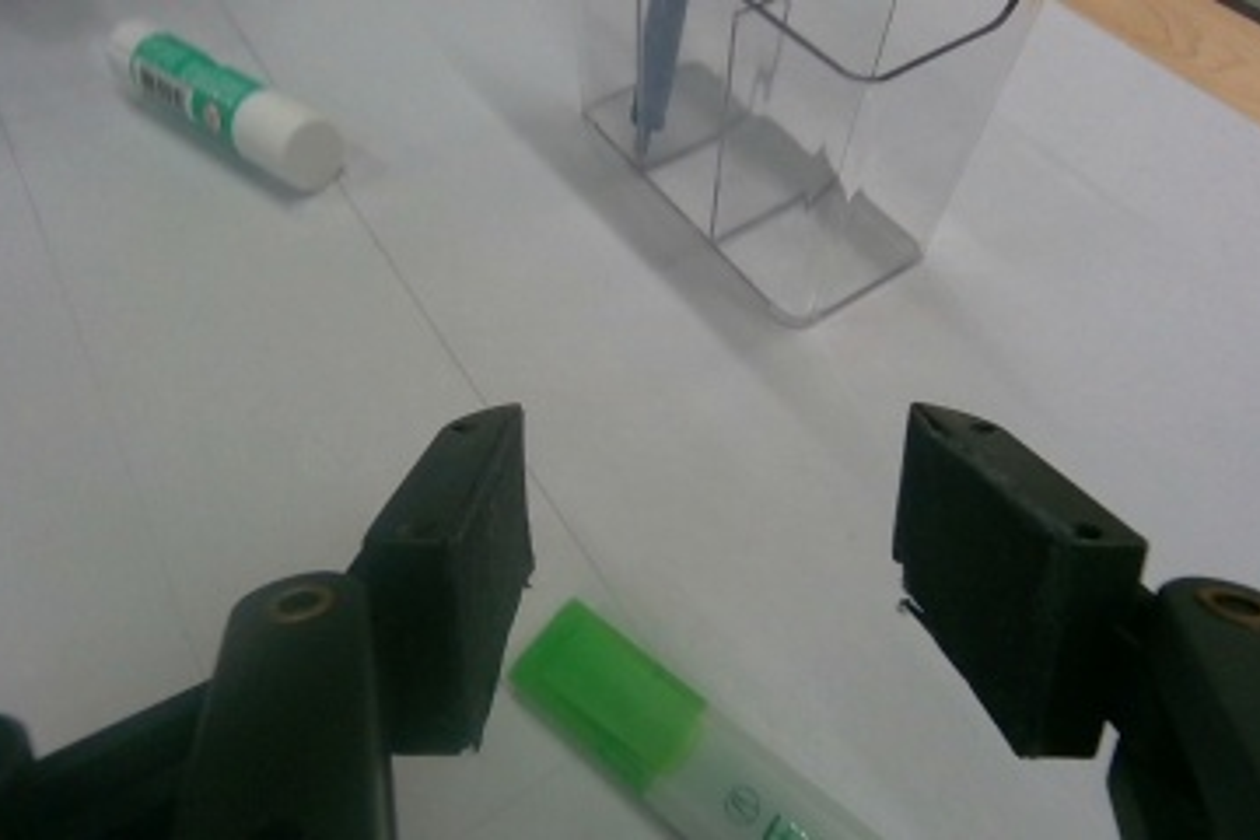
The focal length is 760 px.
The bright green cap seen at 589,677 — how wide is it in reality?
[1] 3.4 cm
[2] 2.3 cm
[2] 2.3 cm

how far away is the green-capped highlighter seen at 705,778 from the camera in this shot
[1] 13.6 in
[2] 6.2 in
[2] 6.2 in

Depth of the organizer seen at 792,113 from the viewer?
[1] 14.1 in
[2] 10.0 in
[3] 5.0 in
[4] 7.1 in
[4] 7.1 in

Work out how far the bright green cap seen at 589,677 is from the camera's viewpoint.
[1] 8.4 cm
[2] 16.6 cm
[2] 16.6 cm

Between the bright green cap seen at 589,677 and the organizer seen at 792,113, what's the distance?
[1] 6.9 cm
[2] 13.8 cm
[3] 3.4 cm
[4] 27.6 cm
[2] 13.8 cm

